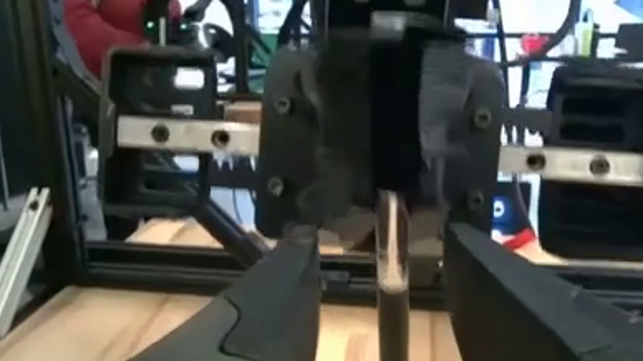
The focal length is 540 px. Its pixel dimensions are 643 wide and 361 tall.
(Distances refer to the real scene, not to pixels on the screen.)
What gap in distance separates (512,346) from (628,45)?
14.039ft

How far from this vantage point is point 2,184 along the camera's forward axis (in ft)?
10.304

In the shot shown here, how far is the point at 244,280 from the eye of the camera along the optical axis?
8.0 centimetres

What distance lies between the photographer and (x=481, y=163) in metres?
0.152

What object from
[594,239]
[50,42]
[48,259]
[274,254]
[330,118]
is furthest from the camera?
[48,259]

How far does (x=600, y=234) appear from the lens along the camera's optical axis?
17.4cm

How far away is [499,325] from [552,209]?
11.0 centimetres

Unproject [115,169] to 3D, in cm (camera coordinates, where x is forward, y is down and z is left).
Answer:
(18.2, -0.4, 6.9)

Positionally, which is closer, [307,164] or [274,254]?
[274,254]

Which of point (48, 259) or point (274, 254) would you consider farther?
point (48, 259)

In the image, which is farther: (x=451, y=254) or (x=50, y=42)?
(x=50, y=42)

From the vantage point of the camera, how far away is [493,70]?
0.152 m

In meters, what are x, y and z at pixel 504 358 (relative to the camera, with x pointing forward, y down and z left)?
(0.078, 0.026, -0.027)

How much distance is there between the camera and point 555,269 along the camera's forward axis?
546 mm

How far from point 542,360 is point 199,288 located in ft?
1.683

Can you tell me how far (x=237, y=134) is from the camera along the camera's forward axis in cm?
17.1

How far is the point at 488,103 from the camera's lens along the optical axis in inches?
5.98

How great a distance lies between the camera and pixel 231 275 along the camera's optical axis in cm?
55.3

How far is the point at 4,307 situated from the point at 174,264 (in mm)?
158

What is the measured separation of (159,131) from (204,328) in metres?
0.123

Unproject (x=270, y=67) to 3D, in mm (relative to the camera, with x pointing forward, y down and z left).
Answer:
(157, -33, 15)

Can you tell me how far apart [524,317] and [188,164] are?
136 mm

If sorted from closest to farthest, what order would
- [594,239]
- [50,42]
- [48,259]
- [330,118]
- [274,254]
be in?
[274,254]
[330,118]
[594,239]
[50,42]
[48,259]
